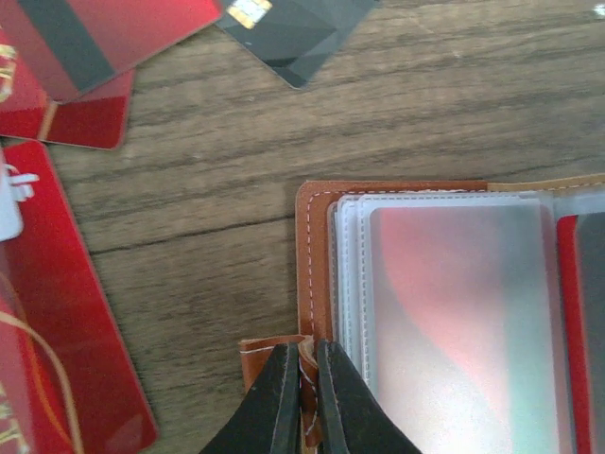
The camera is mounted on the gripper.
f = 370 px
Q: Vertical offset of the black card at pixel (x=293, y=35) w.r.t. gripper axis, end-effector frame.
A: Up 7.8cm.
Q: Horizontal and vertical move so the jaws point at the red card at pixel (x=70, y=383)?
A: Left 6.1cm, down 0.3cm.
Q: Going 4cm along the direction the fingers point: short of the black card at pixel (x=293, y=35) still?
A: Yes.
